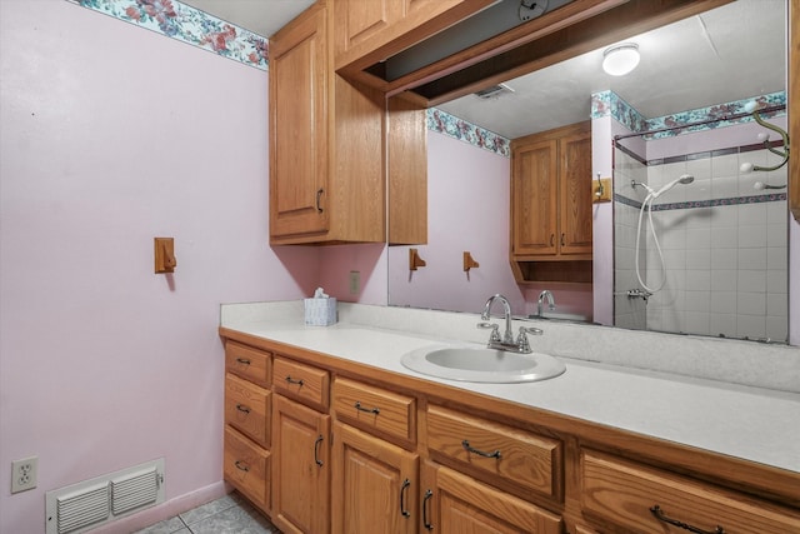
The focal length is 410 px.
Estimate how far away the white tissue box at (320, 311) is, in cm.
205.9
